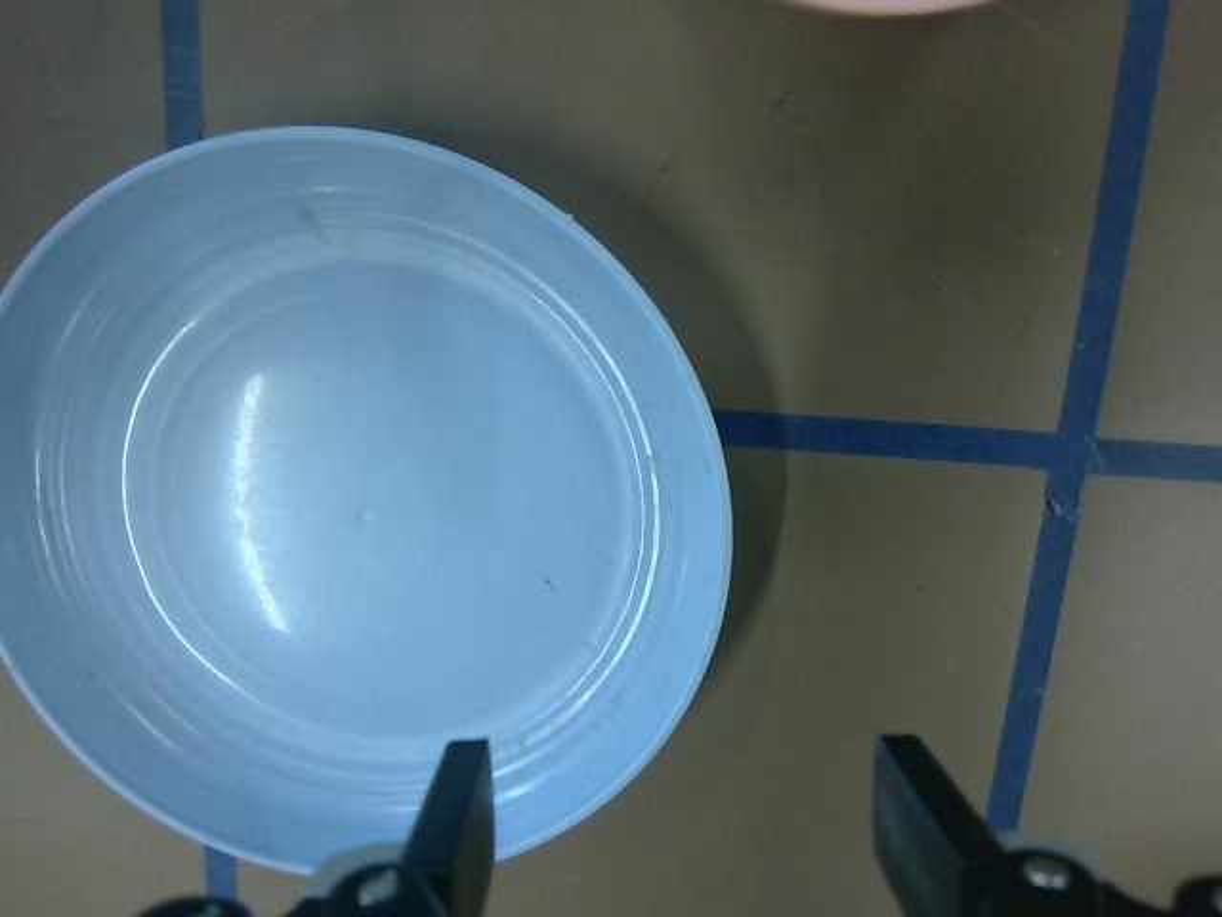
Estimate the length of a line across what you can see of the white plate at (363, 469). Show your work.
True size ≈ 19.5 cm
Edges: (365, 132), (365, 843)
Size in pixels = 843 - 132 = 711 px
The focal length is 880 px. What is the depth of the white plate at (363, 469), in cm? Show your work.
Depth = focal length × true size / size in pixels = 880 × 19.5 / 711 = 24.1 cm
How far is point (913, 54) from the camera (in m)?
0.215
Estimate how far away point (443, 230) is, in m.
0.219
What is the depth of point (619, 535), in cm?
24.1
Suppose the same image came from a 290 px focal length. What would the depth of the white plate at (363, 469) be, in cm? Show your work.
Depth = focal length × true size / size in pixels = 290 × 19.5 / 711 = 8.0 cm
